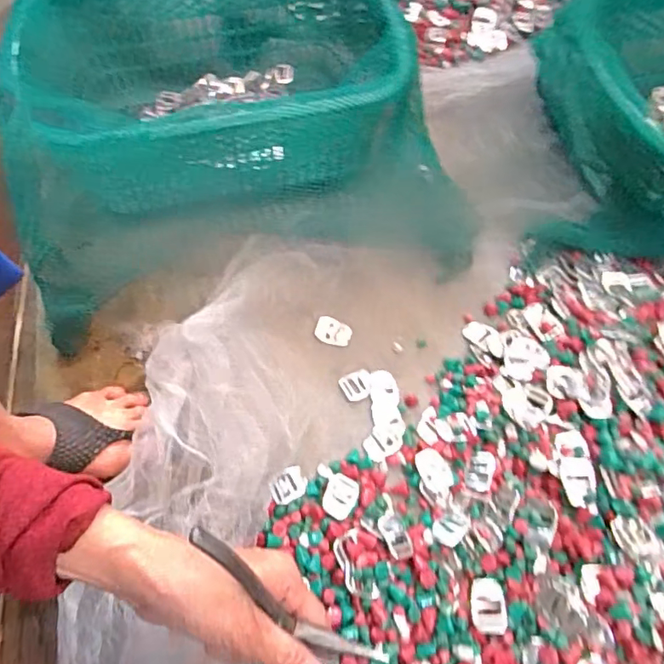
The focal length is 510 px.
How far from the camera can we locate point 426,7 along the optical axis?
866mm

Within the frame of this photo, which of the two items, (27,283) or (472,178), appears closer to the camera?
(27,283)

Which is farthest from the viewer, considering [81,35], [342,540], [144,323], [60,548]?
[81,35]

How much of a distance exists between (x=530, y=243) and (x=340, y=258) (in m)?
0.25

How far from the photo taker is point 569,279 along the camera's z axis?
614mm

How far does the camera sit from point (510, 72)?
31.30 inches

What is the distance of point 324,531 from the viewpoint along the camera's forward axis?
1.596 ft

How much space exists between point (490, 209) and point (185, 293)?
1.389 ft

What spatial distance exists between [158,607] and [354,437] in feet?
0.98

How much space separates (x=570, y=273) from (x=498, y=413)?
212 mm

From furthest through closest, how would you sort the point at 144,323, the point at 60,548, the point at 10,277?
the point at 144,323
the point at 10,277
the point at 60,548

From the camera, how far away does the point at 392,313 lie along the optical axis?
617 millimetres

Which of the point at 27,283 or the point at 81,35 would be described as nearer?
the point at 27,283

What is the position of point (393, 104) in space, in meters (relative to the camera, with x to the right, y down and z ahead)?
(0.070, -0.259, 0.581)

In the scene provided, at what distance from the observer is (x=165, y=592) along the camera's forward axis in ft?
0.88

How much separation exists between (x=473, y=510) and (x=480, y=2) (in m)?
0.84

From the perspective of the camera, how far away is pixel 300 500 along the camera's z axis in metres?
0.51

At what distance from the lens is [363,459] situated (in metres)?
0.53

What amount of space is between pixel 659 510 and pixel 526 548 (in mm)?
116

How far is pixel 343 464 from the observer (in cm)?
52.7

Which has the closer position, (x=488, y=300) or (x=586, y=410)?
(x=586, y=410)

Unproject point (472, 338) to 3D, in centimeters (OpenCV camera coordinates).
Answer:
(16.5, 0.8, 60.0)

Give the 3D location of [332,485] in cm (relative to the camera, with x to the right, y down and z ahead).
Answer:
(0.0, 15.3, 50.8)
